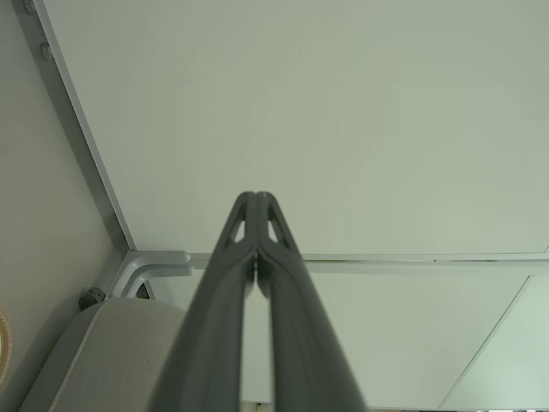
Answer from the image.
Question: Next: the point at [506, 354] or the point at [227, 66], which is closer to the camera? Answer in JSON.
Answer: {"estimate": "point at [227, 66]"}

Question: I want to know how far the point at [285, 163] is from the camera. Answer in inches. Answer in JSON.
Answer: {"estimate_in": 28.8}

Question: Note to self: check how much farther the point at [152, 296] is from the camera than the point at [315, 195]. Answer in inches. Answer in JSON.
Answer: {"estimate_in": 11.2}

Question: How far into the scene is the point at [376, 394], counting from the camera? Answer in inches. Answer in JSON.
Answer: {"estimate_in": 57.4}

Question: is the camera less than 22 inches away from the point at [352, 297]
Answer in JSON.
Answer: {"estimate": false}

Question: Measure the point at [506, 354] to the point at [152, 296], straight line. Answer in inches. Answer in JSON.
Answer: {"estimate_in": 50.0}

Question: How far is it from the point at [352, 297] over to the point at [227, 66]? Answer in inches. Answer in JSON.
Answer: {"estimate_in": 30.8}

